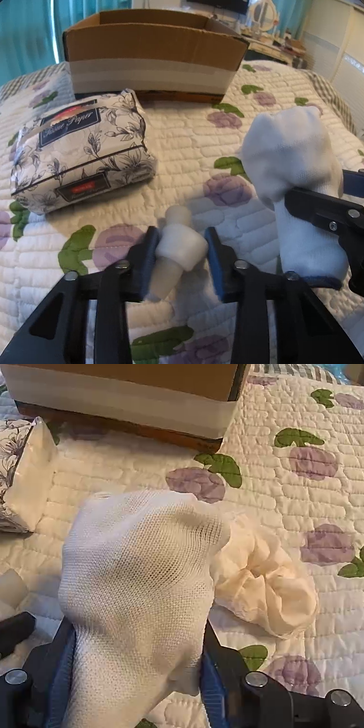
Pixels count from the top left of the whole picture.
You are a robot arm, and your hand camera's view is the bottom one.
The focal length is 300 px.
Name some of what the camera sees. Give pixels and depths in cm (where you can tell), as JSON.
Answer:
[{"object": "cardboard box", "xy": [127, 366], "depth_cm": 18.3}, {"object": "cream crumpled cloth", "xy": [266, 578], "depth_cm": 16.7}, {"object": "white quilt", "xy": [353, 491], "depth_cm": 22.8}, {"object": "white mesh sock", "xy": [141, 592]}]

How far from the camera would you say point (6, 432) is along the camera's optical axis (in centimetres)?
17.0

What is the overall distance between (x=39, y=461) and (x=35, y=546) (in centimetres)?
6.2

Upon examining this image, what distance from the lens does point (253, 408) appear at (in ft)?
0.947

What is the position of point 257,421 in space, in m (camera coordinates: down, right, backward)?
(-0.125, 0.080, -0.277)

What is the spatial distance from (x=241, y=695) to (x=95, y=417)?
0.245 metres

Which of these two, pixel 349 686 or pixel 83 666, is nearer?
pixel 83 666

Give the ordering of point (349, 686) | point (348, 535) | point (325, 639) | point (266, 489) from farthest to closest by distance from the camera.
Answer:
point (266, 489) → point (348, 535) → point (325, 639) → point (349, 686)

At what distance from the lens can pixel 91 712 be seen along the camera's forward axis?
0.084m

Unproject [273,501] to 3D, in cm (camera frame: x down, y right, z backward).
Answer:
(-3.6, 7.4, -23.0)

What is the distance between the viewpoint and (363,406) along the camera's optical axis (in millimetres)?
271

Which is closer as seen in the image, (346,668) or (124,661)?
(124,661)

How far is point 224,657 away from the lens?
96 millimetres

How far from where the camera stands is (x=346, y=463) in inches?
9.52

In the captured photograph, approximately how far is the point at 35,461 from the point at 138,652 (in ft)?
0.506

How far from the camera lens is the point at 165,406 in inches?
8.35

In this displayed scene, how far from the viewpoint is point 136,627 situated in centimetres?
9.5

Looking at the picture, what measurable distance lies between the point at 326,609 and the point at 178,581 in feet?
0.408
